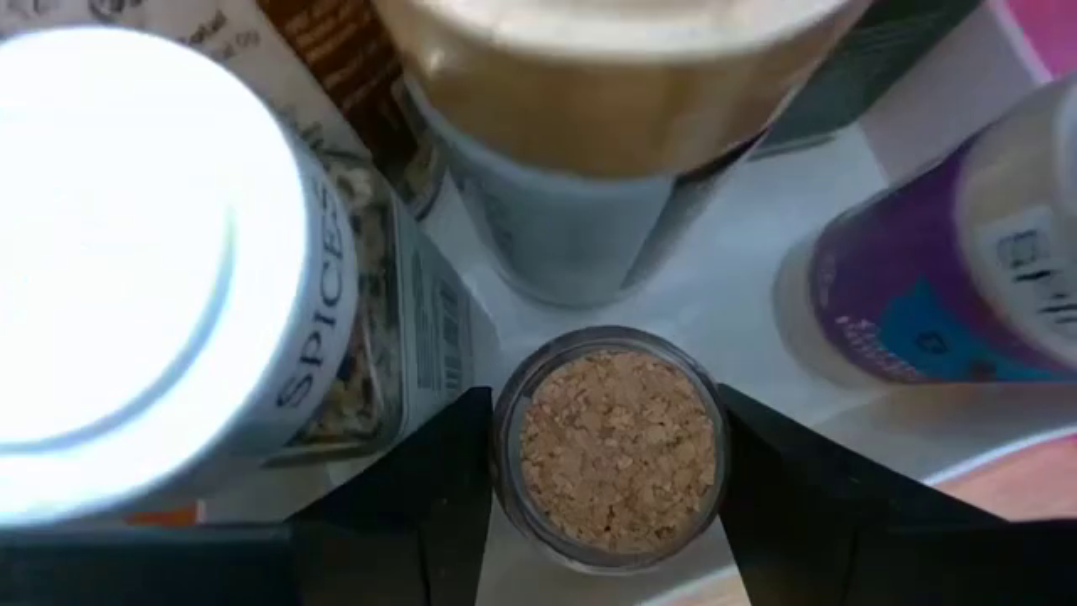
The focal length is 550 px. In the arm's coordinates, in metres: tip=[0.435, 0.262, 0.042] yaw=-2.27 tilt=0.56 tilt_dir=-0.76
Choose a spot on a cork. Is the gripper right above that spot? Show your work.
Cork: at (616, 451)
Where the gripper would land: (593, 403)
Error right in the picture: about 0.001 m
Error up in the picture: about -0.009 m
Picture right, in the arm's axes = (cos(yaw), sin(yaw)) = (cos(-2.27), sin(-2.27)) = (-0.644, -0.765)
Picture up, in the arm's axes = (-sin(yaw), cos(yaw)) = (0.765, -0.644)
Move = error right * picture right + error up * picture up = 0.001 * (-0.644, -0.765) + (-0.009) * (0.765, -0.644) = (-0.008, 0.005) m
Target = tip + move = (0.435, 0.262) + (-0.008, 0.005) = (0.427, 0.267) m
Distance to move = sqrt((-0.008)^2 + 0.005^2) = 0.009 m
Lined up (within 0.02 m)? 0.009 < 0.02, so yes
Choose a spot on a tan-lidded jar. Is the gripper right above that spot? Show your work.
Tan-lidded jar: at (623, 68)
Where the gripper would land: (593, 403)
Error right in the picture: about -0.005 m (measured parallel to the ground, though from here the point appears right of the landing spot)
Error up in the picture: about 0.026 m
Picture right, in the arm's axes = (cos(yaw), sin(yaw)) = (cos(-2.27), sin(-2.27)) = (-0.644, -0.765)
Picture up, in the arm's axes = (-sin(yaw), cos(yaw)) = (0.765, -0.644)
Move = error right * picture right + error up * picture up = -0.005 * (-0.644, -0.765) + 0.026 * (0.765, -0.644) = (0.023, -0.013) m
Target = tip + move = (0.435, 0.262) + (0.023, -0.013) = (0.458, 0.249) m
Distance to move = sqrt(0.023^2 + (-0.013)^2) = 0.026 m
Lined up (within 0.02 m)? 0.026 >= 0.02, so no
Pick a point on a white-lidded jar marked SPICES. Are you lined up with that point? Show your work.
White-lidded jar marked SPICES: at (116, 253)
Where the gripper would land: (593, 403)
Error right in the picture: about -0.049 m
Error up in the picture: about 0.011 m
Picture right, in the arm's axes = (cos(yaw), sin(yaw)) = (cos(-2.27), sin(-2.27)) = (-0.644, -0.765)
Picture up, in the arm's axes = (-sin(yaw), cos(yaw)) = (0.765, -0.644)
Move = error right * picture right + error up * picture up = -0.049 * (-0.644, -0.765) + 0.011 * (0.765, -0.644) = (0.040, 0.030) m
Target = tip + move = (0.435, 0.262) + (0.040, 0.030) = (0.475, 0.292) m
Distance to move = sqrt(0.040^2 + 0.030^2) = 0.050 m
Lined up (within 0.02 m)? 0.050 >= 0.02, so no
